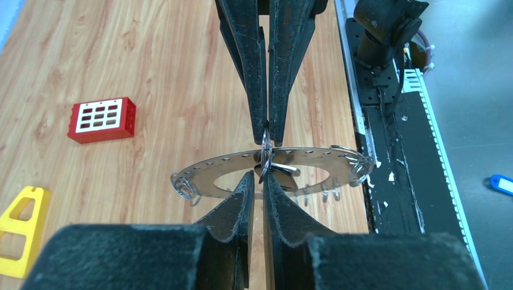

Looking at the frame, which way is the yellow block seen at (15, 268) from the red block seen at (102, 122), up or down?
Down.
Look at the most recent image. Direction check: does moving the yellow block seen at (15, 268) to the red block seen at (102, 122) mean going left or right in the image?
Right.
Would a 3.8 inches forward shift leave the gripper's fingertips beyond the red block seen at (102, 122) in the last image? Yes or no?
No.
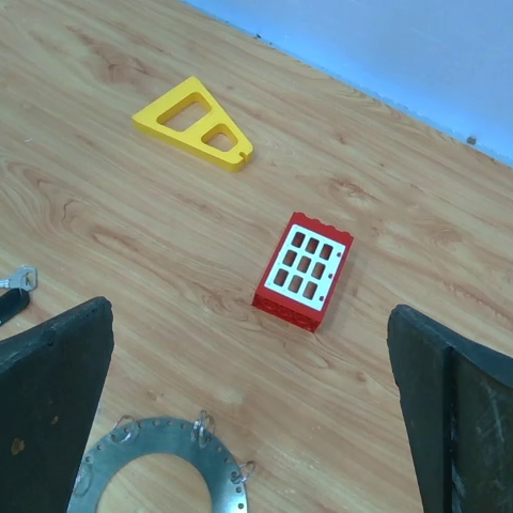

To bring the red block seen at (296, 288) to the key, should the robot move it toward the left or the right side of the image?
Left.
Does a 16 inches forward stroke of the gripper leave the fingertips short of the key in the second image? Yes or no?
No.
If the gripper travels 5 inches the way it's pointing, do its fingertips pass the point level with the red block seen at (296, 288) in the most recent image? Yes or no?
No.
